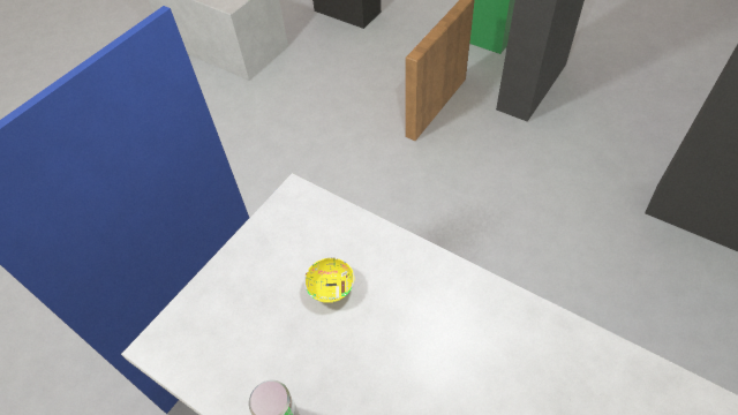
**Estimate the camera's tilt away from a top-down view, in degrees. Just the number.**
37

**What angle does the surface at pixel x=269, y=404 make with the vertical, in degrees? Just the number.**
90

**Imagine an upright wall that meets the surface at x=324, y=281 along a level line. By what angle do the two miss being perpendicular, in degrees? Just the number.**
1

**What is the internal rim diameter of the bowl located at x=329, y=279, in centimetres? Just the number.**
9

